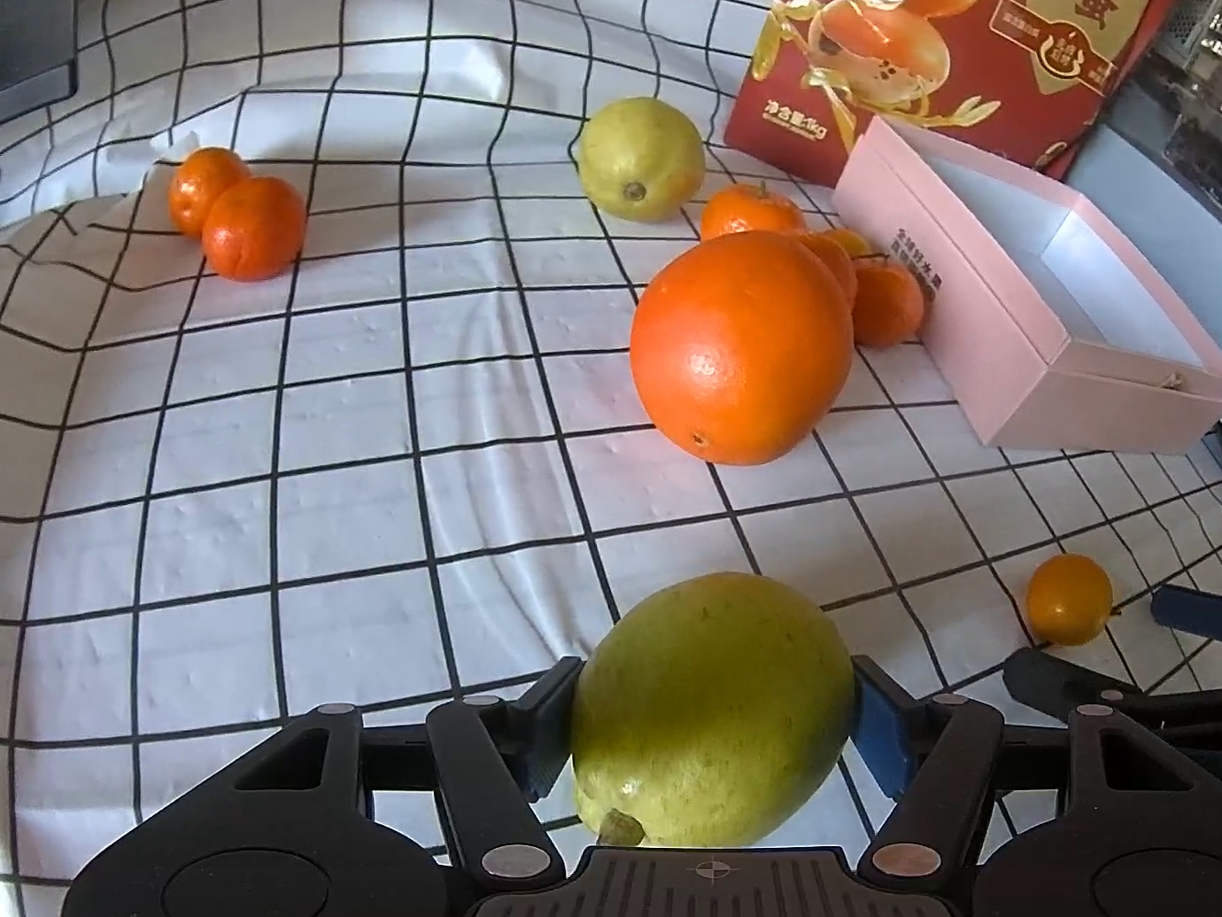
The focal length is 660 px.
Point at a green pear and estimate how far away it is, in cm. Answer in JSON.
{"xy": [709, 713], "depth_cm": 10.9}
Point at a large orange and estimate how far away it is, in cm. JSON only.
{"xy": [742, 347], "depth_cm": 17.8}
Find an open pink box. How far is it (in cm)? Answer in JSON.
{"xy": [1046, 306], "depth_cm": 22.9}
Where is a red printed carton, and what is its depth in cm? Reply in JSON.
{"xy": [966, 31], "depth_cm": 29.2}
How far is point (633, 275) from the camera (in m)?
0.272
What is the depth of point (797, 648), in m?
0.119
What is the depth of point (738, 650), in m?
0.116
